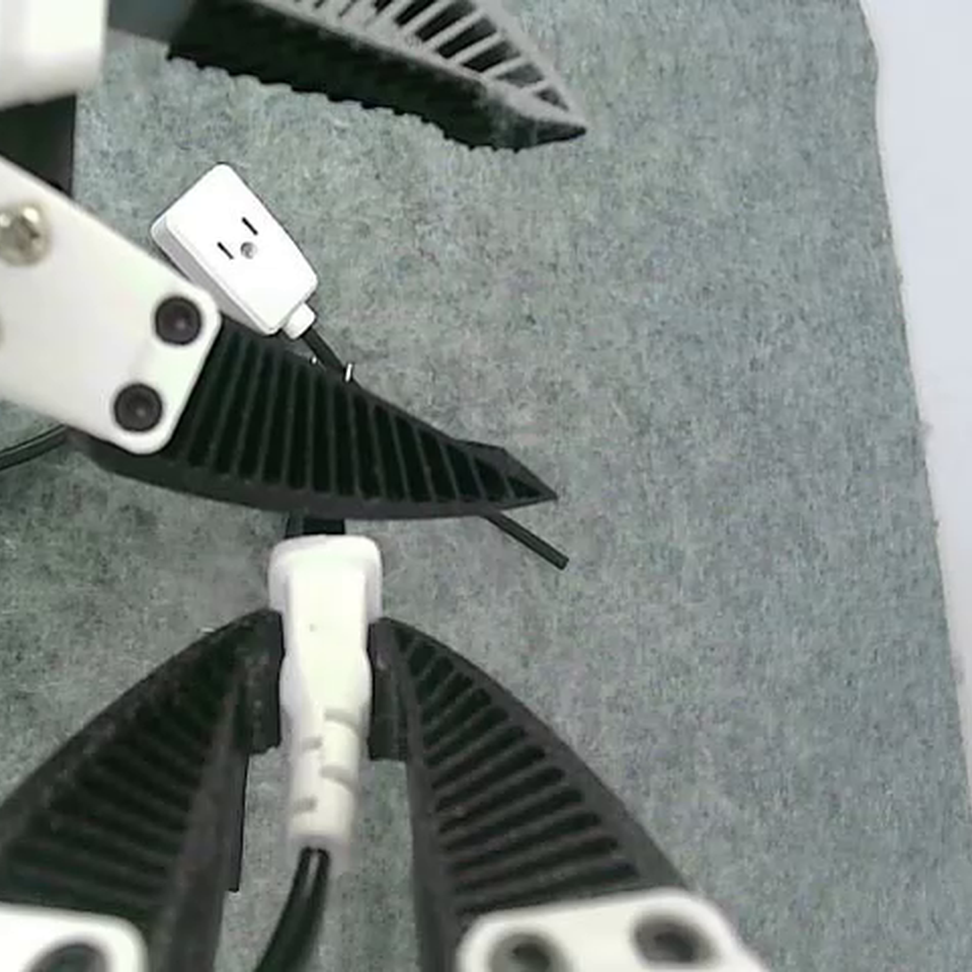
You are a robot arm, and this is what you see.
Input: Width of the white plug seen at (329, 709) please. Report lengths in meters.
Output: 0.012 meters.
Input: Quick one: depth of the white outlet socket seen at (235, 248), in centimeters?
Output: 29.0 centimeters.
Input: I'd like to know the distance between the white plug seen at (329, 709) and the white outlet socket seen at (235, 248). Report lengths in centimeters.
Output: 20.5 centimeters.
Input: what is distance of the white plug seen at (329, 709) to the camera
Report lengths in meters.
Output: 0.118 meters.
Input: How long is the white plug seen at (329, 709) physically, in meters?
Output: 0.043 meters.
